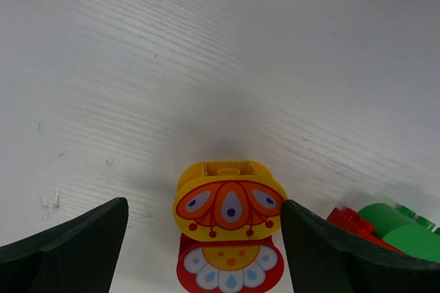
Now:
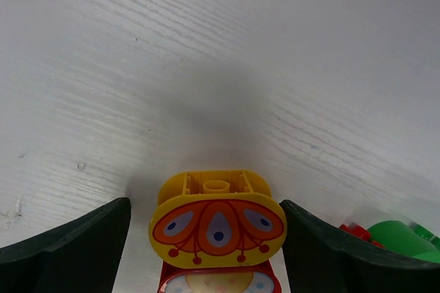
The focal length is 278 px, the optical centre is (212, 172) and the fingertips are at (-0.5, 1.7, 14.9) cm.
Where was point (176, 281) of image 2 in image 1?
[194, 253]
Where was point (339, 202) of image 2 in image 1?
[331, 187]
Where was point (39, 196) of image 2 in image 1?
[74, 189]
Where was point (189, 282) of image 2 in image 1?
[205, 254]
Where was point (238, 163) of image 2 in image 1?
[243, 156]
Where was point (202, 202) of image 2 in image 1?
[218, 183]
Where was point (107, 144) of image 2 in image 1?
[131, 143]
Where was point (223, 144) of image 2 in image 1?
[230, 139]
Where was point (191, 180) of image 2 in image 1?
[207, 167]
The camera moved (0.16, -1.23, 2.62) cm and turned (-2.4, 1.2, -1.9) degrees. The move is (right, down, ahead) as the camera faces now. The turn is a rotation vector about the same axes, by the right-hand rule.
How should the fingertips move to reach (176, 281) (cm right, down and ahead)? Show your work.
Match in image 1: (194, 253)
Lens distortion: small
Corrected for the turn = (194, 253) rotated by (2.4, -1.2, 1.9) degrees = (186, 240)
Disparity in y = 240 - 281 = -41 px
Pixels from centre = 240 - 172 = 68 px
Depth = (focal length · move down - pixels from centre · move ahead) / disparity = (278 · (-1.23) - 68 · 2.62) / (-41) = (-341.94 - 178.16) / (-41) = -520.1 / (-41) = 12.7 cm
Right of the camera = (x - centre x) · depth / focal length = (176 - 212) · 12.7 / 278 = -1.6 cm
Down from the camera = (y - centre y) · depth / focal length = (281 - 172) · 12.7 / 278 = 5.0 cm
From the fingertips = (right, down, depth) - fingertips = (-1.6, 5.0, 12.7) - (-0.5, 1.7, 14.9) = (-1.1, 3.3, -2.2) cm
If I closed now, would that point be between the fingertips? maybe
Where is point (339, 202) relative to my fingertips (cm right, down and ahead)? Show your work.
Match in image 1: (331, 187)
Lens distortion: small
Corrected for the turn = (331, 187) rotated by (2.4, -1.2, 1.9) degrees = (324, 179)
Disparity in y = 179 - 202 = -23 px
Pixels from centre = 179 - 172 = 7 px
Depth = (focal length · move down - pixels from centre · move ahead) / disparity = (278 · (-1.23) - 7 · 2.62) / (-23) = (-341.94 - 18.34) / (-23) = -360.28 / (-23) = 15.7 cm
Right of the camera = (x - centre x) · depth / focal length = (339 - 212) · 15.7 / 278 = 7.2 cm
Down from the camera = (y - centre y) · depth / focal length = (202 - 172) · 15.7 / 278 = 1.7 cm
From the fingertips = (right, down, depth) - fingertips = (7.2, 1.7, 15.7) - (-0.5, 1.7, 14.9) = (7.7, 0.0, 0.8) cm
If I closed now, would that point be between the fingertips? no
